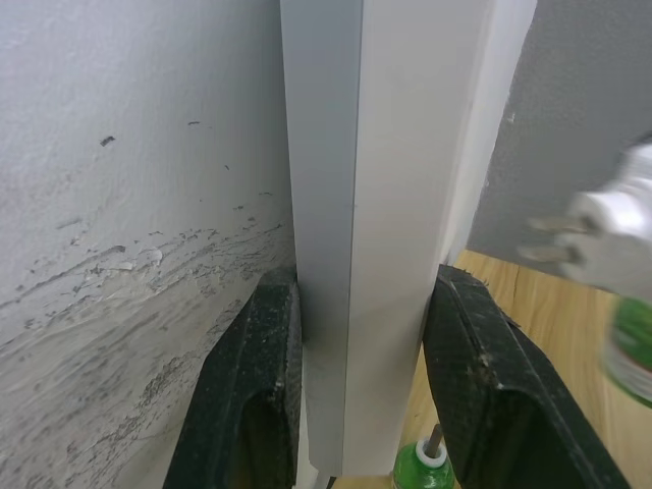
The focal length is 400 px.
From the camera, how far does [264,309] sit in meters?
0.07

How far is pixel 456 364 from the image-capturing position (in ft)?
0.23

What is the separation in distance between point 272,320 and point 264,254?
50 mm

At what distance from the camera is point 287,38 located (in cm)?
6.2

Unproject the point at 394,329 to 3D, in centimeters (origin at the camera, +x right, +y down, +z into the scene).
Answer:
(1.5, 1.8, 8.5)

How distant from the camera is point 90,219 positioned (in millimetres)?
70

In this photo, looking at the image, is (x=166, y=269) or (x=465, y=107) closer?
(x=465, y=107)

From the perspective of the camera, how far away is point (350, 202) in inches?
2.76

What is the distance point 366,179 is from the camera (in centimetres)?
6.8

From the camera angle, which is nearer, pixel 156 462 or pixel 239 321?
pixel 239 321

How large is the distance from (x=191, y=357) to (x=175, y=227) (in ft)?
0.12

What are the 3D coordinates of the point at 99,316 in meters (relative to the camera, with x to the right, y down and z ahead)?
(-0.044, 0.014, 0.078)

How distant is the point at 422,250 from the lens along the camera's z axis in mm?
74

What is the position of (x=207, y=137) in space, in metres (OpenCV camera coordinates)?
(-0.026, -0.023, 0.086)

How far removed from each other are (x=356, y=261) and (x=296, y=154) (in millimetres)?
23

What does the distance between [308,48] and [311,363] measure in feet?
0.22

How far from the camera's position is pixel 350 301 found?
0.08 m

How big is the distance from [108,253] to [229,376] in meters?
0.04

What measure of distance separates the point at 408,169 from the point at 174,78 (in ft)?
0.16

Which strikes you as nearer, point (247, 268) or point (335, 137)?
point (335, 137)

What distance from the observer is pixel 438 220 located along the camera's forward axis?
2.80 inches
